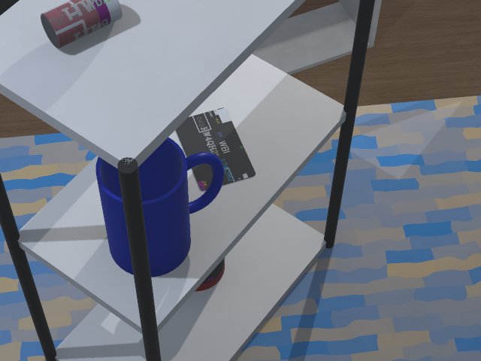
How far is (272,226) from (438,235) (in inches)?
7.75

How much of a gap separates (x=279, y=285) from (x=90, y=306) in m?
0.21

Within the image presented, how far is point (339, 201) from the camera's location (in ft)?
3.58

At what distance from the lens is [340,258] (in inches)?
45.70

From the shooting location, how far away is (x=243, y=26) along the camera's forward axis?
70.7 cm

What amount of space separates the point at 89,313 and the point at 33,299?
0.481 feet

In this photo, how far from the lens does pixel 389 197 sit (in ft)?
3.98

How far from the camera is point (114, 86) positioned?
67.3 cm

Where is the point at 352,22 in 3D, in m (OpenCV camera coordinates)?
(0.285, -0.400, 2.540)

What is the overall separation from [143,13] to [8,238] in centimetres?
26.8

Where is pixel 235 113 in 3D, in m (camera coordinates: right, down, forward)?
(-0.005, -0.064, 0.965)

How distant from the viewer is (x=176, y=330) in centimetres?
109.1

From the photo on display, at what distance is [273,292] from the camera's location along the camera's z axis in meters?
1.12

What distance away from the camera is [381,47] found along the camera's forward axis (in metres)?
2.51

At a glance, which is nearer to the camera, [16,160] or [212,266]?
[212,266]

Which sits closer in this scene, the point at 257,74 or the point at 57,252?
the point at 57,252

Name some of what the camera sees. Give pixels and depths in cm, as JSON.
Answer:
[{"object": "card", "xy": [218, 141], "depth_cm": 94.4}]

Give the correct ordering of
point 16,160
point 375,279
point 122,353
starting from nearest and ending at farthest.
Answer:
point 122,353, point 375,279, point 16,160
